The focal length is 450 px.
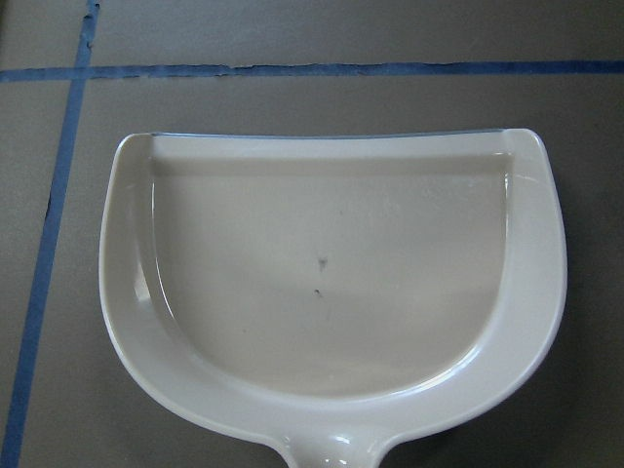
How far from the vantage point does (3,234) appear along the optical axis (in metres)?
0.270

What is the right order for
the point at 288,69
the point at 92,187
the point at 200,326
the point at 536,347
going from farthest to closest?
the point at 288,69 → the point at 92,187 → the point at 200,326 → the point at 536,347

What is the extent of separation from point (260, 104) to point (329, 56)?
5.8 cm

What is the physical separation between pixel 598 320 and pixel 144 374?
0.240 meters

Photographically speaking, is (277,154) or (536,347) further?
(277,154)

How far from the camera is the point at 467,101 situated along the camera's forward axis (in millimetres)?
289

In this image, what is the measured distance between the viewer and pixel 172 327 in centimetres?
24.7

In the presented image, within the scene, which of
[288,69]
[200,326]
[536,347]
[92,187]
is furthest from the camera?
[288,69]

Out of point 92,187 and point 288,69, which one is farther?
point 288,69

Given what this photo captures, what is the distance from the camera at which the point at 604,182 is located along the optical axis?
26.9 centimetres

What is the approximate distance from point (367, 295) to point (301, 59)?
0.538 ft

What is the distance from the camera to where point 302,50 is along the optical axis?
0.305m

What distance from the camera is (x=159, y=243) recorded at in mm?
263

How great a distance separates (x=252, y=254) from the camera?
0.259 m

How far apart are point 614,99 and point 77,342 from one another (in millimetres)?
354

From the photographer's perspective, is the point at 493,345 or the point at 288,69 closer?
the point at 493,345

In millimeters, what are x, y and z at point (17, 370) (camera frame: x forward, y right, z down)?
(245, -160, 72)

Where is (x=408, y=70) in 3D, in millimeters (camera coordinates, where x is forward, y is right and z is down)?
(298, 63, -109)

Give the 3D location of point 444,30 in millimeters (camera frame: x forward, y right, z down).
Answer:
(307, 89, -140)

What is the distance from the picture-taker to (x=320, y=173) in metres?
0.274

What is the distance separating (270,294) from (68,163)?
0.505 ft

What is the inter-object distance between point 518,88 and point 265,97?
16.3 cm

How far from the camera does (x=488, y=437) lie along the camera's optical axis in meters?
0.228
